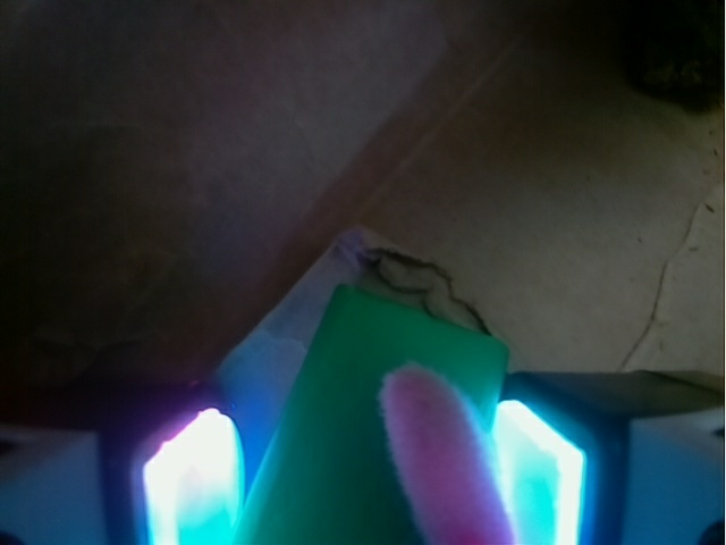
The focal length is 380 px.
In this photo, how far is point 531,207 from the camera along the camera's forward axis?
0.099 metres
